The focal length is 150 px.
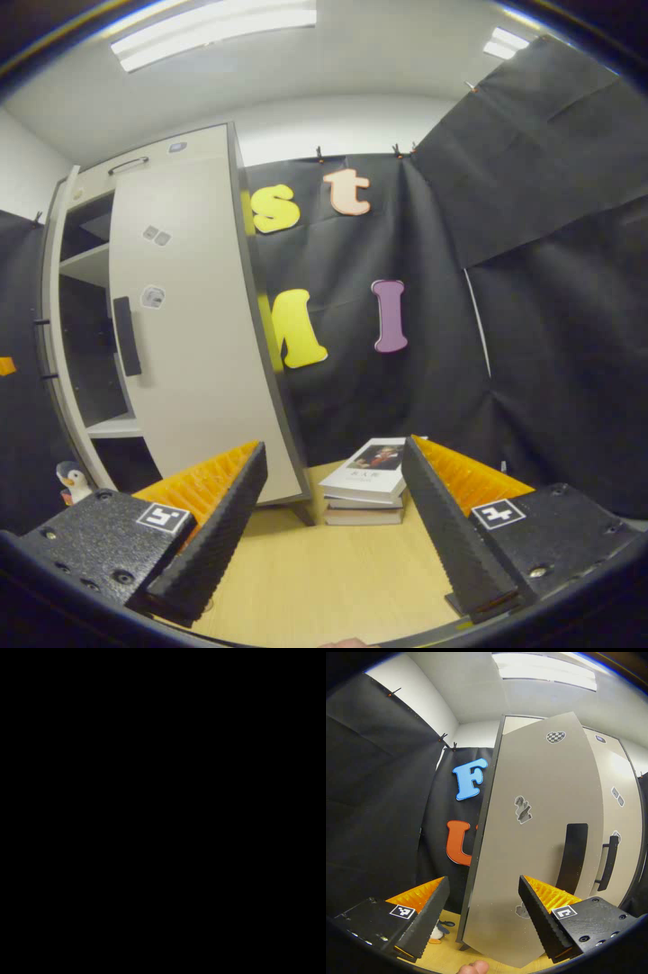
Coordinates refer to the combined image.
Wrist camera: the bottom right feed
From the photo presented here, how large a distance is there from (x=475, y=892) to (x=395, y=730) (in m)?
0.94

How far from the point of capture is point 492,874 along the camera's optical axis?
0.29 m

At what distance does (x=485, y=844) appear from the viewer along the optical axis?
32.3cm

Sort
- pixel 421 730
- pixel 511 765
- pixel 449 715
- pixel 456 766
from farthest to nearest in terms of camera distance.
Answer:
pixel 449 715 → pixel 456 766 → pixel 421 730 → pixel 511 765

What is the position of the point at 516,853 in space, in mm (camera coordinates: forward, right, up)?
(270, 58, -91)

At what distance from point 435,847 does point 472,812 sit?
337 millimetres

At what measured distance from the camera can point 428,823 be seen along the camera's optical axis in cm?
84.1

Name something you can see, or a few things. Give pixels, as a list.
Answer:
- toy [439, 931]
- dark handle [575, 857]

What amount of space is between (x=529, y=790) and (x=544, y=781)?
39 mm

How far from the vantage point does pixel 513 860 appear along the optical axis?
0.27m

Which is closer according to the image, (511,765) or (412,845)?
(511,765)

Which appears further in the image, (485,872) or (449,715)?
(449,715)

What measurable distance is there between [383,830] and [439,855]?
371 mm

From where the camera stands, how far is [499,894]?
0.26 meters

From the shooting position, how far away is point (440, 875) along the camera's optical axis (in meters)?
0.77

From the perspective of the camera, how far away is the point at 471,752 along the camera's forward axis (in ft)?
3.35

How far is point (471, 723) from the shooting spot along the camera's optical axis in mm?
1676

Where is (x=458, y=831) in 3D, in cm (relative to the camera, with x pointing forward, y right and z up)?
(84.0, -17.4, -13.0)
